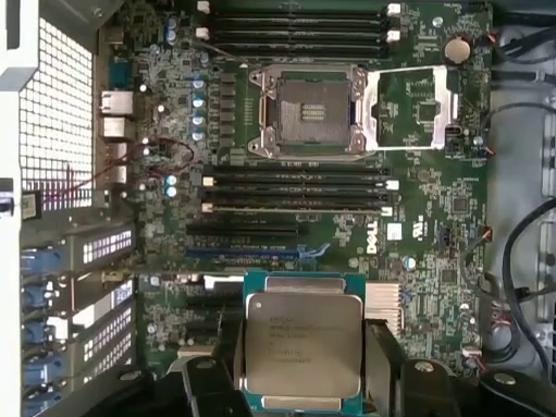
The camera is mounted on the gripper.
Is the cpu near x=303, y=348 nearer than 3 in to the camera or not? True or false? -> False.
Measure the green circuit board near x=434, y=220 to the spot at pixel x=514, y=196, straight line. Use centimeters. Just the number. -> 7.8
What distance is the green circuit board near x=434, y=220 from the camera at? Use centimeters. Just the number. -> 35.5
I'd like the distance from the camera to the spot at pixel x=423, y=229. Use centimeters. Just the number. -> 35.5
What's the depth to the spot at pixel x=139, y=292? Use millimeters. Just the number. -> 356
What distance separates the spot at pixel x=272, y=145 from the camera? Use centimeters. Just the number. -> 34.5
